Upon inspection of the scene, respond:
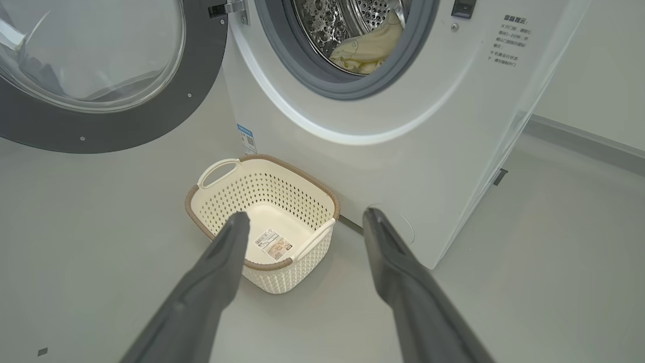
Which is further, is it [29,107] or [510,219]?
[510,219]

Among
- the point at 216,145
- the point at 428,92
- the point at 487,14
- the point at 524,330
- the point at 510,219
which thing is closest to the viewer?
the point at 487,14

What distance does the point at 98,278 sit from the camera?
0.595 metres

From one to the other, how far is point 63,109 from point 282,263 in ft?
1.357

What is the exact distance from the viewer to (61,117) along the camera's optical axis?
0.423 m

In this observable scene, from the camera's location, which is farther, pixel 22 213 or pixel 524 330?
pixel 22 213

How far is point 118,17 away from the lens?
39.7cm

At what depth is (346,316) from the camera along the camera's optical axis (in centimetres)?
53.3

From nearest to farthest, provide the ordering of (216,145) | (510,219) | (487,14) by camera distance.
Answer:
(487,14) → (510,219) → (216,145)

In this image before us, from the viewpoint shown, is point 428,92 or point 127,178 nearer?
point 428,92

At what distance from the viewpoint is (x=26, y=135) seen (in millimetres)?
409

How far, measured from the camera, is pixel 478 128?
0.360 metres

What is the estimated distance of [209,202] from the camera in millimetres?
621

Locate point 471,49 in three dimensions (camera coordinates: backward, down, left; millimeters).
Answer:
(-323, -145, -163)

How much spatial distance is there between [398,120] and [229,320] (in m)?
0.458

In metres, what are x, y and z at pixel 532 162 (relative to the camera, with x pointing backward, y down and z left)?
(-0.858, -0.056, -0.606)

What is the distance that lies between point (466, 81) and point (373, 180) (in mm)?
239

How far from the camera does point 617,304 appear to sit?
0.554m

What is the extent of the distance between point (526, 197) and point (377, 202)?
0.458m

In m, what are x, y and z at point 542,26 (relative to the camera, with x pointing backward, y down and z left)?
(-0.268, -0.142, -0.202)

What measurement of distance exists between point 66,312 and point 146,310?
0.176m

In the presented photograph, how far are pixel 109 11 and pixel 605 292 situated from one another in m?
0.990

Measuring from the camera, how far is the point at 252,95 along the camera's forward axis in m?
0.640
